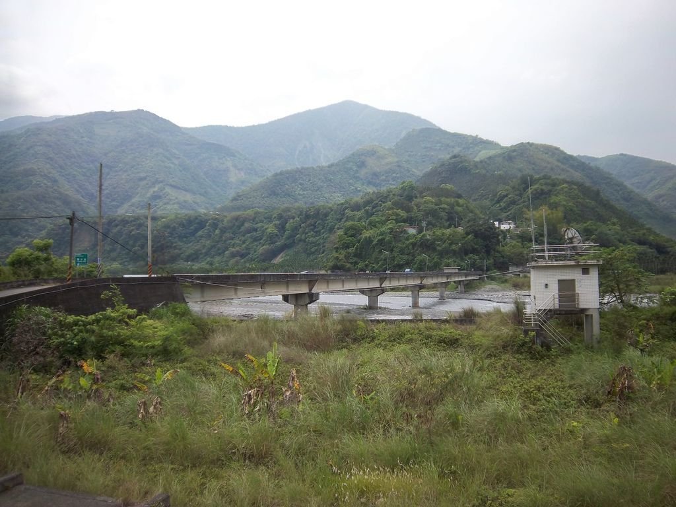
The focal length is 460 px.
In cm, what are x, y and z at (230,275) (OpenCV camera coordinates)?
(-574, 118, 2470)

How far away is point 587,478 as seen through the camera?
5.50 m

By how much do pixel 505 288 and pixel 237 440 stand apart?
2956 inches

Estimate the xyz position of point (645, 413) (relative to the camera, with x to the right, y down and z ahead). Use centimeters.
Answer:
(548, 285, 827)

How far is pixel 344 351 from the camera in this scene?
17.1 meters

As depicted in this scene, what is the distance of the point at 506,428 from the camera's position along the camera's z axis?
26.2ft

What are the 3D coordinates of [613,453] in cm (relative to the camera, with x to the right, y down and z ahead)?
(399, 289, 672)

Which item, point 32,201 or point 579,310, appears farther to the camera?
point 32,201

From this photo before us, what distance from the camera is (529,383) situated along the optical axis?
12938 mm

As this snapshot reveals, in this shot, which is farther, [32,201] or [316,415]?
[32,201]

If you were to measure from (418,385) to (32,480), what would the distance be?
261 inches

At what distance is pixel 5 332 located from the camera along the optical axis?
11891 mm

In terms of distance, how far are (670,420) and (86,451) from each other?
29.6ft

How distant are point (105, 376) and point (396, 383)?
6902 millimetres

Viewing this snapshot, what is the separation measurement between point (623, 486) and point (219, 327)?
17029 mm

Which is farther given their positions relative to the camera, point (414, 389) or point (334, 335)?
point (334, 335)

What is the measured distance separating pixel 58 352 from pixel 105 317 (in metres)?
2.05

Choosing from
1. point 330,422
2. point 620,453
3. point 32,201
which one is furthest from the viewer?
point 32,201

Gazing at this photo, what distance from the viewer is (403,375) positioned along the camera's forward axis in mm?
10578

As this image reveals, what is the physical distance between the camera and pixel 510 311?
28609 mm

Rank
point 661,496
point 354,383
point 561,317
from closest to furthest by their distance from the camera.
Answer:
point 661,496 → point 354,383 → point 561,317

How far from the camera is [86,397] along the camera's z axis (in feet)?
29.5

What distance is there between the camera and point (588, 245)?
23.7 m
